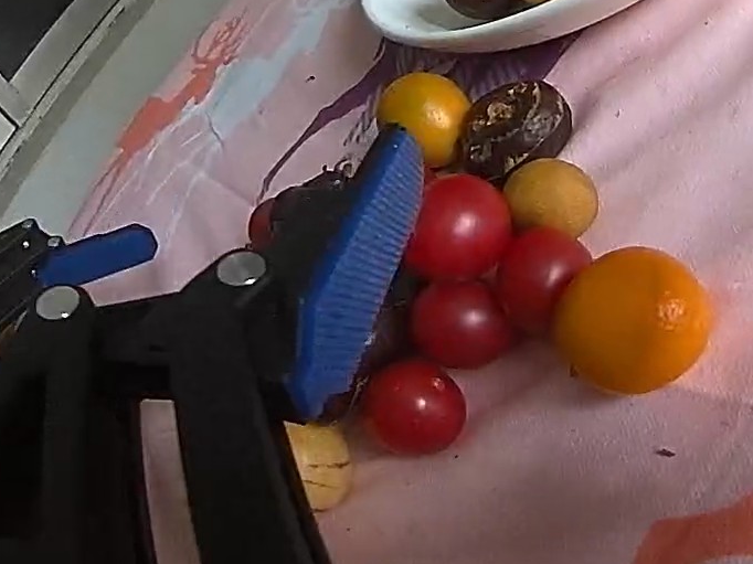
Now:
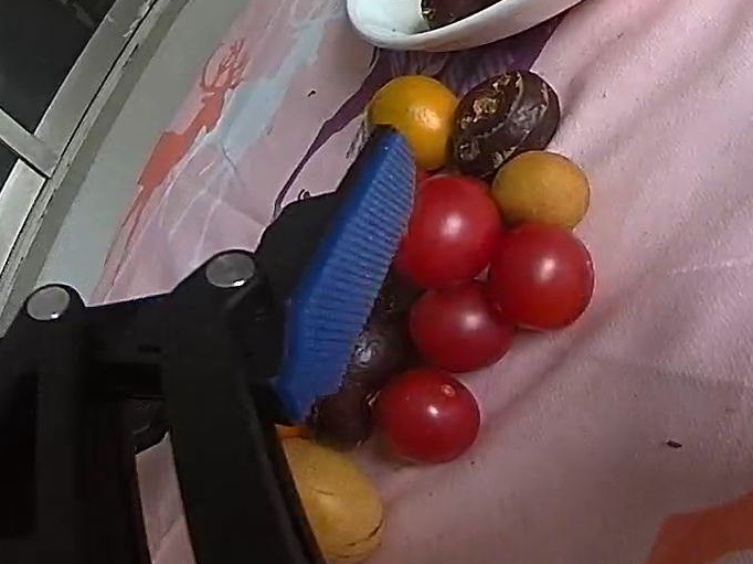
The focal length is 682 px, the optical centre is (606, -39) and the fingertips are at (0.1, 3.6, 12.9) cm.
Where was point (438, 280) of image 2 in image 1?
[443, 276]
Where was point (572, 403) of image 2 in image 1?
[566, 407]
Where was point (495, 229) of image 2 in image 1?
[505, 230]
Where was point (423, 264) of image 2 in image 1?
[428, 258]
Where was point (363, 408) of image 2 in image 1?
[354, 396]
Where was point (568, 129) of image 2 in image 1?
[579, 142]
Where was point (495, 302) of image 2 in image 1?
[500, 301]
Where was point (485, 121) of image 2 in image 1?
[499, 126]
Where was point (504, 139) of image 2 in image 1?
[517, 145]
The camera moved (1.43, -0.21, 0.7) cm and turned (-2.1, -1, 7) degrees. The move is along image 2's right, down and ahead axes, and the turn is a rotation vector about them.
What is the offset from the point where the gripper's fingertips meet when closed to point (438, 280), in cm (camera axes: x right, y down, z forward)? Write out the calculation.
In image 1: (443, 276)
Lens distortion: too large to triangulate
Depth ≈ 16.1 cm
Right of the camera ≈ -4.4 cm
Down from the camera ≈ 8.4 cm
From the fingertips = (right, down, depth) − fingertips = (-4.4, 8.4, 16.1) − (0.1, 3.6, 12.9) = (-4.5, 4.8, 3.2) cm
Would closing now pinch that exact spot? no
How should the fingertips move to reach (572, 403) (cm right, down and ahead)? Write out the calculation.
In image 1: (566, 407)
Lens distortion: too large to triangulate
Depth ≈ 14.6 cm
Right of the camera ≈ -0.9 cm
Down from the camera ≈ 11.2 cm
From the fingertips = (right, down, depth) − fingertips = (-0.9, 11.2, 14.6) − (0.1, 3.6, 12.9) = (-1.0, 7.6, 1.7) cm
Would closing now pinch that exact spot? no
